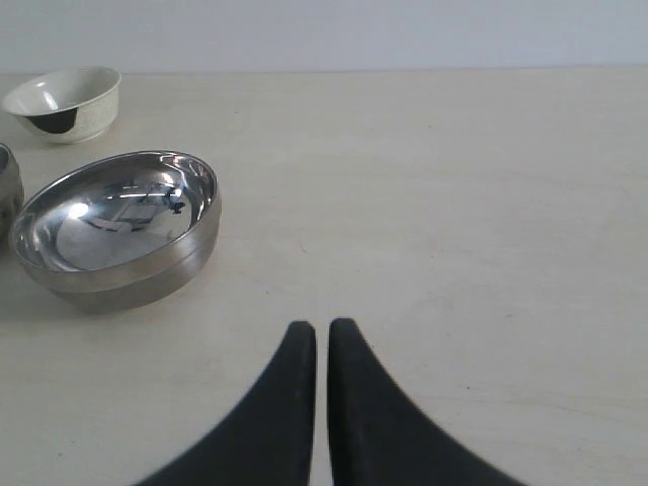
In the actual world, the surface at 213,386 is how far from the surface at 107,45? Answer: 56.3 cm
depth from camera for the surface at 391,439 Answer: 7.0 cm
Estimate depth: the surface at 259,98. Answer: 62.0 cm
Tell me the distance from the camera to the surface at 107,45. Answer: 68.9 cm
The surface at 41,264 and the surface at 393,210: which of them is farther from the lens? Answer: the surface at 393,210
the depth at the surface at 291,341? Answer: 10.1 cm
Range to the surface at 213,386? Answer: 30.3 cm
